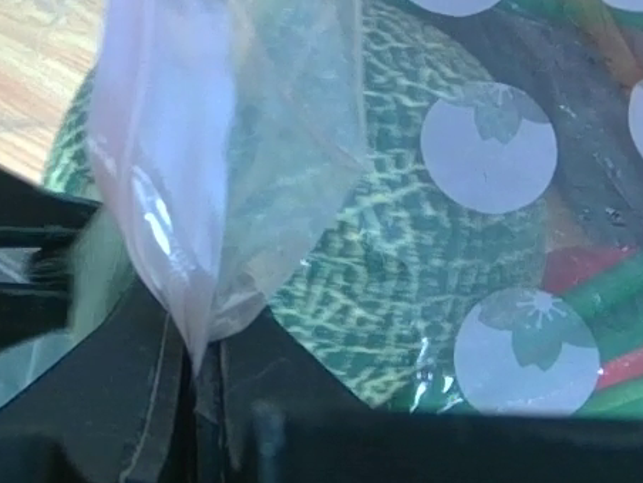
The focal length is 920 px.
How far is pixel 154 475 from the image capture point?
0.212 feet

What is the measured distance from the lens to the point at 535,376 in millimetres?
175

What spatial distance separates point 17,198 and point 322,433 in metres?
0.106

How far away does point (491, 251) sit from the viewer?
0.173 meters

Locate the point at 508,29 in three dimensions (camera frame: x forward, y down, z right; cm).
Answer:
(18.3, -4.2, 3.6)

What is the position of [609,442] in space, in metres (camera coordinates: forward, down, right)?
(0.036, 0.007, 0.010)

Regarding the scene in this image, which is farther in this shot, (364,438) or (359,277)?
(359,277)

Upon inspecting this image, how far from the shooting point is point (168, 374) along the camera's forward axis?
9.2 cm

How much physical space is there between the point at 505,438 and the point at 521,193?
0.474 ft

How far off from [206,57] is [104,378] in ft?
0.143

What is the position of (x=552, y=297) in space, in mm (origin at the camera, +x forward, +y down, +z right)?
(177, 10, 41)

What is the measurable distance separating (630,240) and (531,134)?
2.7cm

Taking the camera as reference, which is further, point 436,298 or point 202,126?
point 436,298

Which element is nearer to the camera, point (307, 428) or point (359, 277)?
point (307, 428)

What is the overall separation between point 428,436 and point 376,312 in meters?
0.129

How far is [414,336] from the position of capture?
16.7cm

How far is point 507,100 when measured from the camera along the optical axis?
179mm

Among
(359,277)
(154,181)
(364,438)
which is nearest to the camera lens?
(364,438)

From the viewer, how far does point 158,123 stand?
4.23 inches

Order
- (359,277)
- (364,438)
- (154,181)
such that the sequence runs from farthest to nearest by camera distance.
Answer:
1. (359,277)
2. (154,181)
3. (364,438)

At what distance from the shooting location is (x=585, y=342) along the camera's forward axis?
178 mm

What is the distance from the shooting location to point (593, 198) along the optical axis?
0.181 metres

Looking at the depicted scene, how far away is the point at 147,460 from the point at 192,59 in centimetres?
5.9
